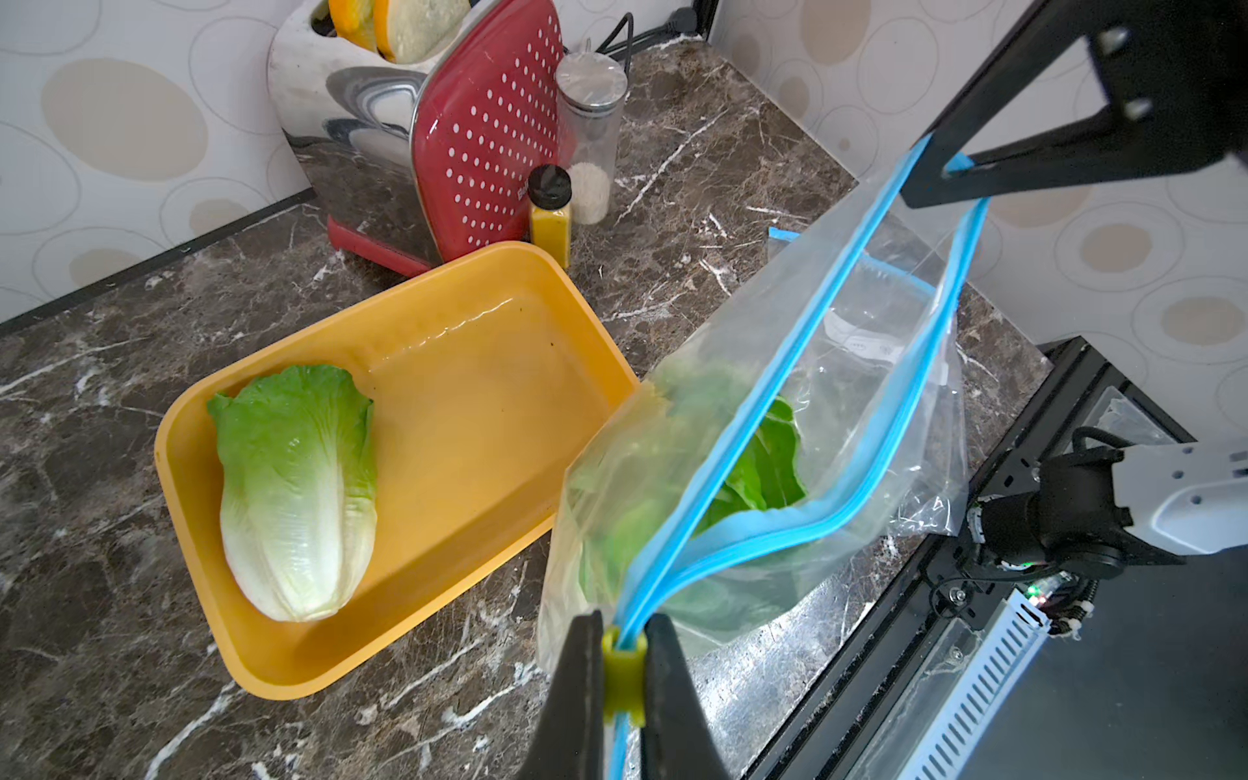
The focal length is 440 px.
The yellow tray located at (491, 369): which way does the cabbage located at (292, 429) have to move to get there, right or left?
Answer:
right
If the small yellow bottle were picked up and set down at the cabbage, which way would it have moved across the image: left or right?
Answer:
left
